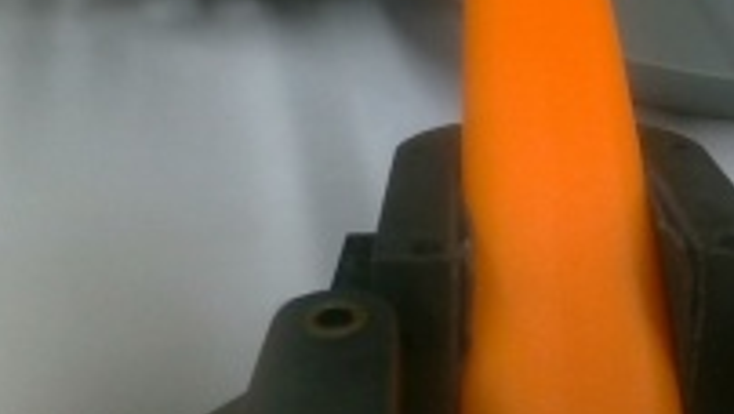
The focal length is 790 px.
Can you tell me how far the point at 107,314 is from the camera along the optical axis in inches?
8.38

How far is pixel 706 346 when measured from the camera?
0.241 ft

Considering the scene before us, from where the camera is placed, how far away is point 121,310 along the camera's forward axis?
0.699 ft

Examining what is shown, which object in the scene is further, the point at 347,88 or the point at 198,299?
the point at 347,88

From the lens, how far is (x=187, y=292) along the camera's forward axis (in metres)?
0.21

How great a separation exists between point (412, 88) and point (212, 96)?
6.5cm

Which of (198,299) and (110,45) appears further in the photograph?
(110,45)

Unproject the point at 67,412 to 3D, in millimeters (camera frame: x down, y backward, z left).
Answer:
(47, -197, 68)

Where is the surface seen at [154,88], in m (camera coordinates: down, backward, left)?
(-0.039, -0.264, 0.068)

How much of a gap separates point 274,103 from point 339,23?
1.77 inches

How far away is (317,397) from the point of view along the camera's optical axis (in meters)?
0.06

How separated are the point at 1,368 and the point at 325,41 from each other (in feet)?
0.46

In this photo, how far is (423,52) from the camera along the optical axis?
0.887 ft

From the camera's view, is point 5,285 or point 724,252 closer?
point 724,252

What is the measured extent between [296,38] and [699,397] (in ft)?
0.74

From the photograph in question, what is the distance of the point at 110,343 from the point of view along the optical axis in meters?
0.21

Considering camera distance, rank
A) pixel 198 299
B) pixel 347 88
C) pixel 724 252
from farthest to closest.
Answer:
pixel 347 88, pixel 198 299, pixel 724 252

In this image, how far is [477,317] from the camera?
8.0cm

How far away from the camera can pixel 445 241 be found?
0.08 metres

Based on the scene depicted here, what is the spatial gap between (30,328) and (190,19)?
12.4cm

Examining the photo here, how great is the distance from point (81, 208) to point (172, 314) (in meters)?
0.05

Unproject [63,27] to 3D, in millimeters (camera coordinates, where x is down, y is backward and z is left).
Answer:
(-63, -286, 105)

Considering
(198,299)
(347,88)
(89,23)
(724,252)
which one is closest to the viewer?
(724,252)
